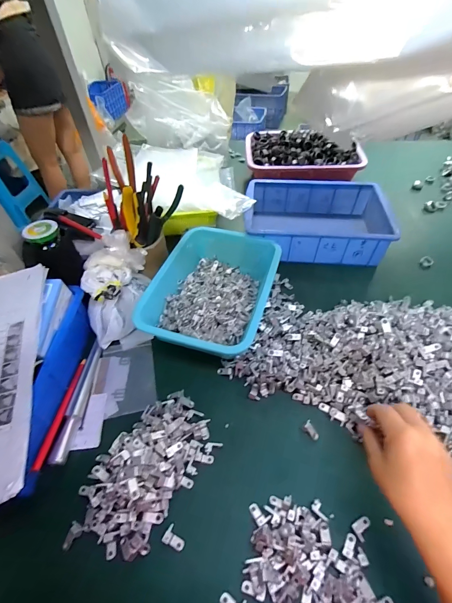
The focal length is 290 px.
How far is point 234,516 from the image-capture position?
0.34m

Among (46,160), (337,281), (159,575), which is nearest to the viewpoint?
(159,575)

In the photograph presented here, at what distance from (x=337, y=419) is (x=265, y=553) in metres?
0.18

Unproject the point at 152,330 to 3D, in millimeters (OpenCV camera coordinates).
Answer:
(-114, 45, 452)

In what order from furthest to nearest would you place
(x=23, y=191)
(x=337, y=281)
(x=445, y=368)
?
(x=23, y=191) > (x=337, y=281) > (x=445, y=368)

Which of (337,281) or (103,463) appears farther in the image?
(337,281)

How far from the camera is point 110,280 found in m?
0.47

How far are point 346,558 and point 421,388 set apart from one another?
216mm

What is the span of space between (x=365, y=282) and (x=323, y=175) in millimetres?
302

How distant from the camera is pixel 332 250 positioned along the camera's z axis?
59.0 cm

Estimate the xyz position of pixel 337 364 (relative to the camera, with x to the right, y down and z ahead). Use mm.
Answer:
(170, 96, 444)

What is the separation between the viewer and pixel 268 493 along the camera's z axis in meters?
0.35

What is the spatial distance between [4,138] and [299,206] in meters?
2.10

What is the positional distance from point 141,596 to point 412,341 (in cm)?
44.9

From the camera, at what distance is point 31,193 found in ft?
6.82

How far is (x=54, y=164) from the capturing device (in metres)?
1.61

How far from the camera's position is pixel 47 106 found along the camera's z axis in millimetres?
1391

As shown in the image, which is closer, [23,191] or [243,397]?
[243,397]

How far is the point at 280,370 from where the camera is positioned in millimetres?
438

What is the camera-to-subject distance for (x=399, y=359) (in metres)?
0.40

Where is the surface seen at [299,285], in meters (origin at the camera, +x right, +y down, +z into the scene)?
(0.151, -0.033, 0.598)

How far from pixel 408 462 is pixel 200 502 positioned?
23.8 centimetres

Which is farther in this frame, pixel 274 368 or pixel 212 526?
pixel 274 368
